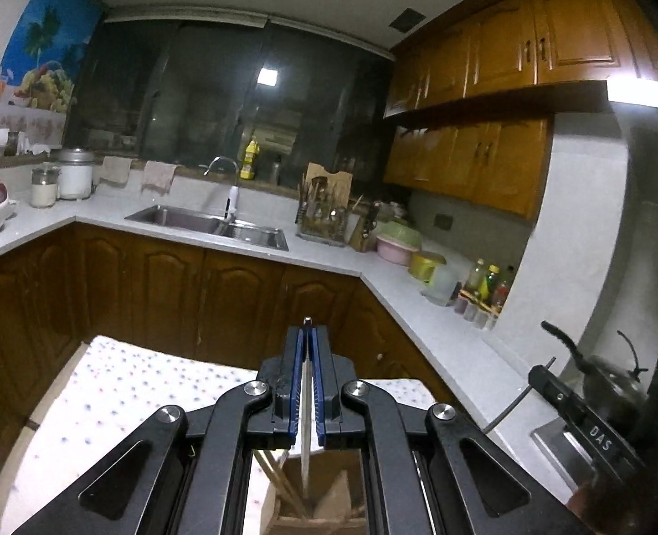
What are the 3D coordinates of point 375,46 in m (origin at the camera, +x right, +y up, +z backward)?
(0.380, 1.596, -1.566)

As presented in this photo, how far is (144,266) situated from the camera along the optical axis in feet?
3.53

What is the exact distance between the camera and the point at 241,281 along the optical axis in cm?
121.4

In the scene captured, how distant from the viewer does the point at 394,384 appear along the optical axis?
63.6 cm

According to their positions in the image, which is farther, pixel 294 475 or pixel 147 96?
pixel 147 96

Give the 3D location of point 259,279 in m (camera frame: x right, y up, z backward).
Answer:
(-0.309, -0.054, -1.229)

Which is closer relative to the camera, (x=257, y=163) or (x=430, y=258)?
(x=430, y=258)

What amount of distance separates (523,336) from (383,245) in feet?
3.51

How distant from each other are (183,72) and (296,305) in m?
1.71

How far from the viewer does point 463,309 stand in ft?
3.56

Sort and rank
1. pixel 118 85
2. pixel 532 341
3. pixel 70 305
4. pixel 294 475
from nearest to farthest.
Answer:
pixel 294 475, pixel 532 341, pixel 70 305, pixel 118 85

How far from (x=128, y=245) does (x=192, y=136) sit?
0.92 metres

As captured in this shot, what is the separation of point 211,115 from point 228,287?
3.882 ft

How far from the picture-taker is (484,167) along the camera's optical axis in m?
0.97

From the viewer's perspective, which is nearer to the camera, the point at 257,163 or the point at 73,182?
the point at 73,182

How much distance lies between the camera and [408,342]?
0.86 metres

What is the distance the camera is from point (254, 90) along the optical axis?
1.55 metres

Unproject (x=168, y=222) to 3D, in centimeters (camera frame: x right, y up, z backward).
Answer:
(-84.4, 24.1, -130.6)

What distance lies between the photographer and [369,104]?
175.5cm

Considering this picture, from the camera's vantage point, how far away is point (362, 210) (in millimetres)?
1625

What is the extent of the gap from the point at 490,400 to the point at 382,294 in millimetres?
610

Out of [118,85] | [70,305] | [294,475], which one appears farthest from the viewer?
[118,85]

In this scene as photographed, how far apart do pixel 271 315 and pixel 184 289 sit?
0.43 meters
